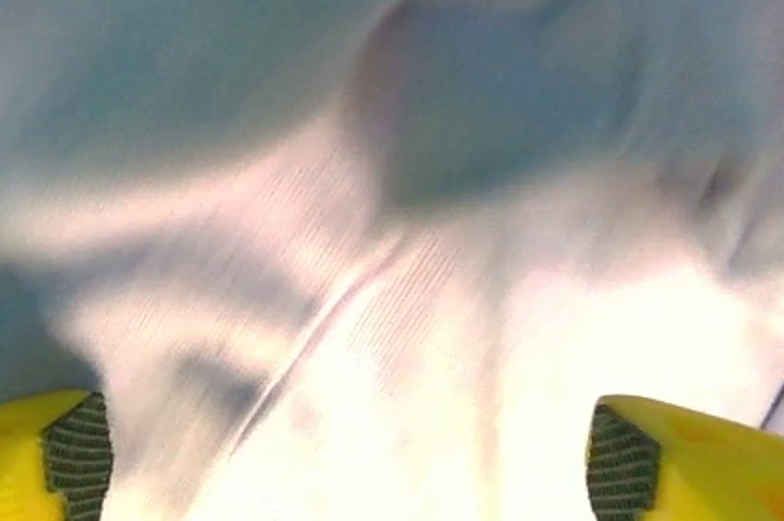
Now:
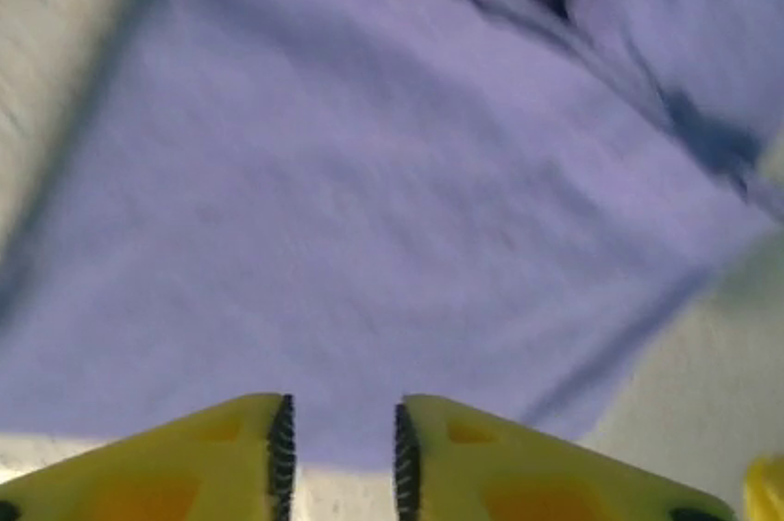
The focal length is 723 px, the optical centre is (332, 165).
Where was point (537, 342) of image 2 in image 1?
out of view
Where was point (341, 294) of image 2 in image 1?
out of view
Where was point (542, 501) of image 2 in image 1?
on the gripper
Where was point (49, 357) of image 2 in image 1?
out of view
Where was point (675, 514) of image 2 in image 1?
on the gripper
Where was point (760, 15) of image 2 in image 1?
out of view
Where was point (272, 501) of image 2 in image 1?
on the gripper
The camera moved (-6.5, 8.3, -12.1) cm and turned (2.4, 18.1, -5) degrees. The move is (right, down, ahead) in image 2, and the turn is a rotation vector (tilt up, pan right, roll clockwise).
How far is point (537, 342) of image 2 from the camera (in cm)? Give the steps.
Match in image 1: out of view, so can't triangulate
Depth by eye ≈ 33.0 cm
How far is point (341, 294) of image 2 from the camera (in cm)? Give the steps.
Match in image 1: out of view, so can't triangulate
Depth by eye ≈ 26.1 cm
